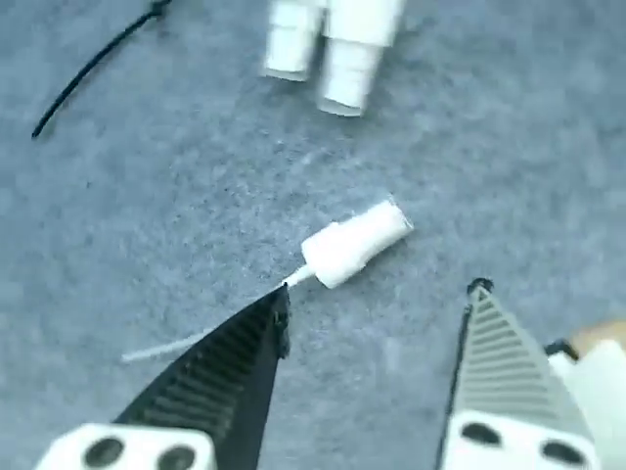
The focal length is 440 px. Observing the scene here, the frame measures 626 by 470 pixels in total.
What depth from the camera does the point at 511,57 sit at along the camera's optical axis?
153 mm

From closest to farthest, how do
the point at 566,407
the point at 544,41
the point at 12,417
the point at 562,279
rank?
the point at 566,407 < the point at 544,41 < the point at 562,279 < the point at 12,417

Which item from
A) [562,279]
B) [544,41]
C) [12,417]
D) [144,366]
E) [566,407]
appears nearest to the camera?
[566,407]

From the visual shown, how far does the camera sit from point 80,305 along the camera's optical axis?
8.99 inches

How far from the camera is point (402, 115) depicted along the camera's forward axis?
6.55 inches

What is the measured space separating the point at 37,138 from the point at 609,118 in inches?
9.13

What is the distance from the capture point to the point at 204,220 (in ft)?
0.649

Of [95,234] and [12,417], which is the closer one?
[95,234]

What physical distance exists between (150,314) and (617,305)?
209 millimetres

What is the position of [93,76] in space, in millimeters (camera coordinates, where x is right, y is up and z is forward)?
(-91, 66, 185)

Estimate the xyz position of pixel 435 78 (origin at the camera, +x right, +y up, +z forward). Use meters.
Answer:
(0.045, 0.056, 0.160)

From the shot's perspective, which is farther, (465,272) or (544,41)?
(465,272)

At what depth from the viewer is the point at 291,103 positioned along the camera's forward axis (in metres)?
0.173

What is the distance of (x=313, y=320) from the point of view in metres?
0.206

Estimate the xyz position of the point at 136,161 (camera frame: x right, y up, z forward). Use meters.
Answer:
(-0.077, 0.032, 0.194)

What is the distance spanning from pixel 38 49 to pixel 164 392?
17.0cm

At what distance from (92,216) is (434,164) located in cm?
15.6

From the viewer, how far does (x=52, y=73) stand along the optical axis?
188 mm

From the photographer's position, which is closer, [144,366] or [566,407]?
[566,407]

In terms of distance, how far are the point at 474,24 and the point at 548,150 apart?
5.2cm

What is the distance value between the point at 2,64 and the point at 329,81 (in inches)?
5.72

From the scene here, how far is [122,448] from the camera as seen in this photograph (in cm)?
7.3

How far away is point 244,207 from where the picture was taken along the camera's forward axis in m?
0.192
